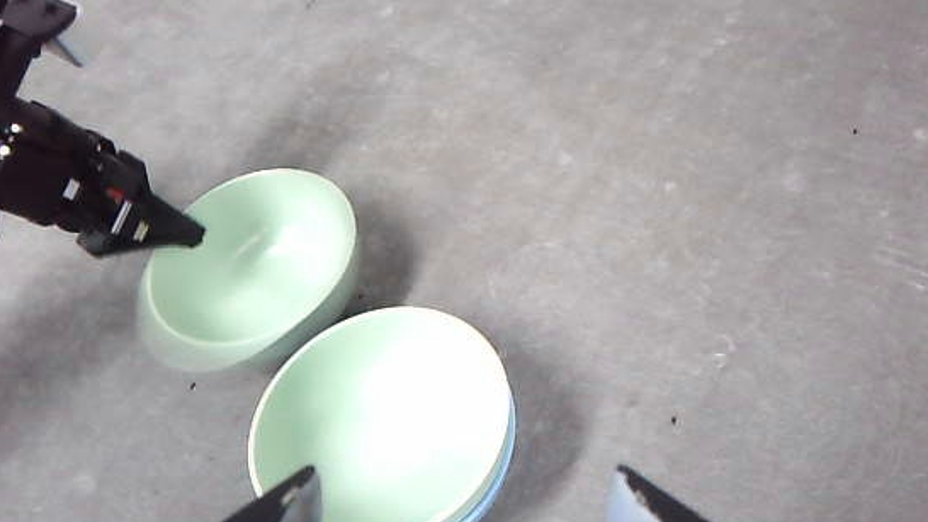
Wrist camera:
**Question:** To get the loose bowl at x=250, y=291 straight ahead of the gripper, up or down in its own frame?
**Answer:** down

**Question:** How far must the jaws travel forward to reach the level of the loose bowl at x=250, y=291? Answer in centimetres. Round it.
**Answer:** 39

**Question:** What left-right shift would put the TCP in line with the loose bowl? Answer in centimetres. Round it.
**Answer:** 15 left

